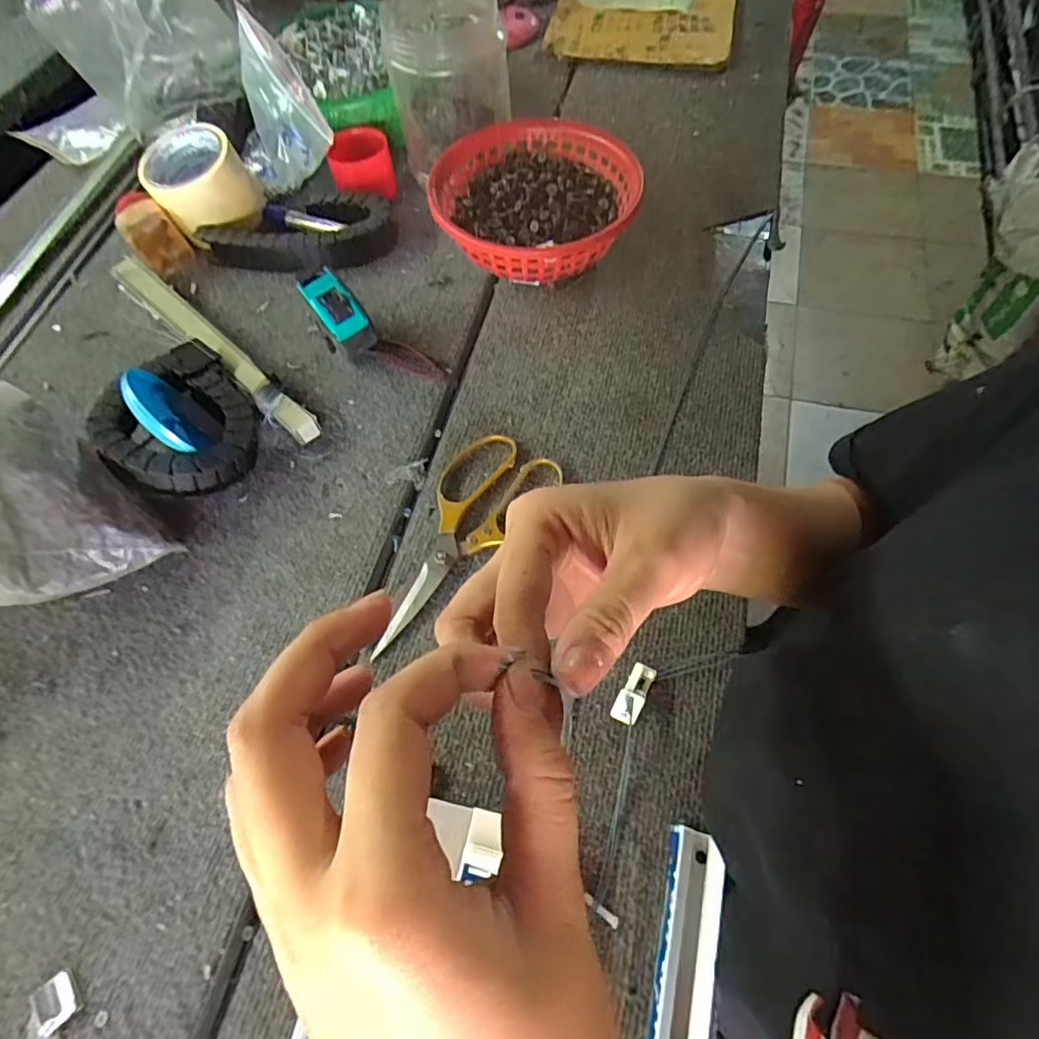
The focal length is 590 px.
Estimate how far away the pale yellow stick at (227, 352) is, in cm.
53.8
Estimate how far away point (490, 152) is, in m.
0.525
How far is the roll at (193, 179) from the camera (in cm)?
61.9
